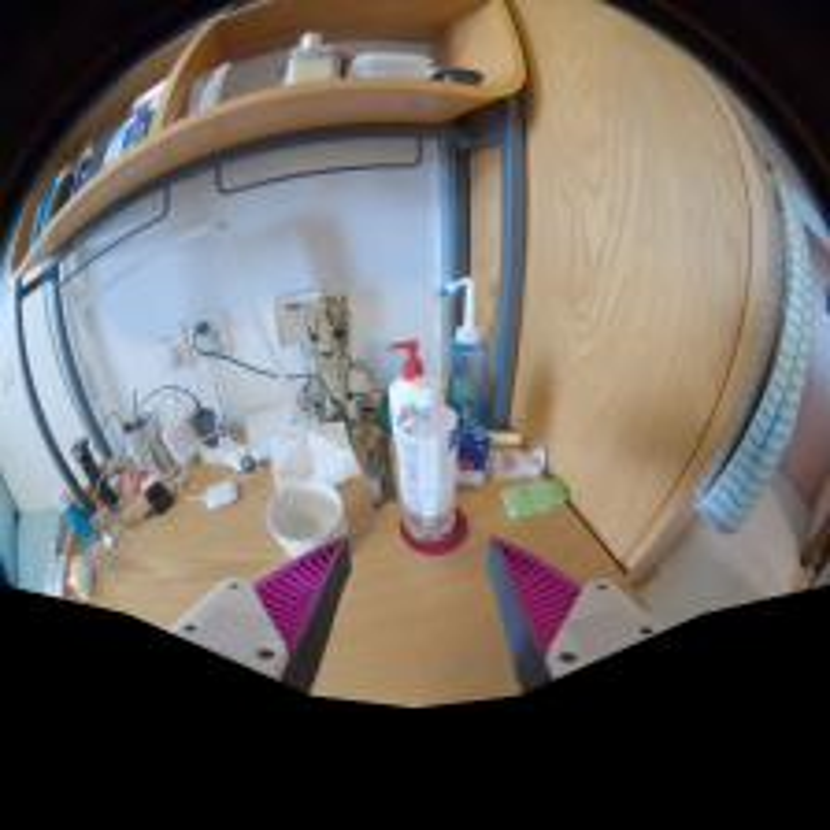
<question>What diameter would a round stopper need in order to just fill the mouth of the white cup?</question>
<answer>0.08 meters</answer>
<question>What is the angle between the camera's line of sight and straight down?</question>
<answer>54 deg</answer>
